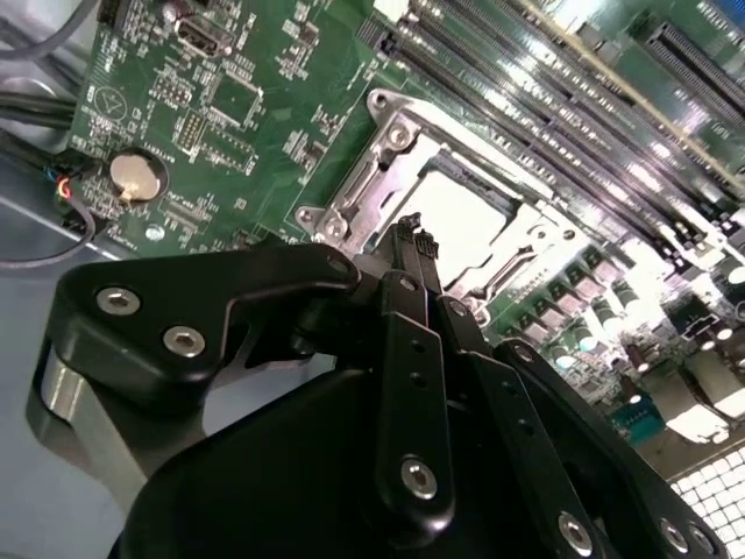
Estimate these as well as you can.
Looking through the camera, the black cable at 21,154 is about 20 cm away.
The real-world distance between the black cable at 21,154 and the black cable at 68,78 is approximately 5 cm.
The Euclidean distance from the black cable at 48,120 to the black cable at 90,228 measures 5 cm.
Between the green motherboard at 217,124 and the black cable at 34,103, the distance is 8 cm.
